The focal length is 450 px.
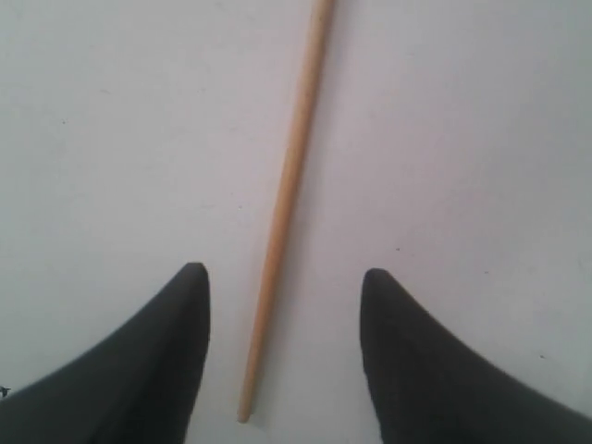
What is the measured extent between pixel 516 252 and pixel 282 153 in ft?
0.336

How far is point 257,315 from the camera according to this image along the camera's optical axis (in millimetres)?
172

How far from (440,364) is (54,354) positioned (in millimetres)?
141

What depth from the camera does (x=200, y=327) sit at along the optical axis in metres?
0.101

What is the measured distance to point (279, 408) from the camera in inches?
6.97

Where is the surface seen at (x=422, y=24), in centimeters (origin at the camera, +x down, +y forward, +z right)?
(-6.6, 16.9, 4.7)

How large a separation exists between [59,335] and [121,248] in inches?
1.48

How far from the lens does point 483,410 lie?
6.6 cm

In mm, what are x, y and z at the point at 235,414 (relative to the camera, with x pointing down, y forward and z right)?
(81, 175, -23)

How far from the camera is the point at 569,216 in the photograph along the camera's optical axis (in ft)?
0.609

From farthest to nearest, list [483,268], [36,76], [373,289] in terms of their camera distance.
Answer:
[483,268] > [36,76] > [373,289]

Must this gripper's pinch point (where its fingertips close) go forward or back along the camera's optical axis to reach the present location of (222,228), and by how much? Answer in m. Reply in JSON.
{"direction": "forward", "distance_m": 0.046}

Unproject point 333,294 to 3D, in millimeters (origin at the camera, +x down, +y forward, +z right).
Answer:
(35, 175, 15)

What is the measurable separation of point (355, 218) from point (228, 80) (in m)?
0.069

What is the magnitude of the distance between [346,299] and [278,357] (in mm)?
34

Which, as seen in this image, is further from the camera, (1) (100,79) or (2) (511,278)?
(2) (511,278)

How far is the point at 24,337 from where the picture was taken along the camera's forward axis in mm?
161

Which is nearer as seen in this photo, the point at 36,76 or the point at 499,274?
the point at 36,76

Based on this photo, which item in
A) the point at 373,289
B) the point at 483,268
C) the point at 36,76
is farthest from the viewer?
the point at 483,268

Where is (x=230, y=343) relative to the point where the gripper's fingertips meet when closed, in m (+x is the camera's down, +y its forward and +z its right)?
(0.021, 0.052, -0.023)

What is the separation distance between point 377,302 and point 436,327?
0.018 m

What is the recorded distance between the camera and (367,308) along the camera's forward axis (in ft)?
0.353

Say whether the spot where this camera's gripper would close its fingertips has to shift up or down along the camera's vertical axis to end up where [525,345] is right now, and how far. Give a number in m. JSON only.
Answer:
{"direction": "down", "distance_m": 0.027}

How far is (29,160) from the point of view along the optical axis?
0.509 ft

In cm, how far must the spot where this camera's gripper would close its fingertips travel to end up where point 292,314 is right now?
5.5

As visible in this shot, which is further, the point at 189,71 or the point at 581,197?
the point at 581,197

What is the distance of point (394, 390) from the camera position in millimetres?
85
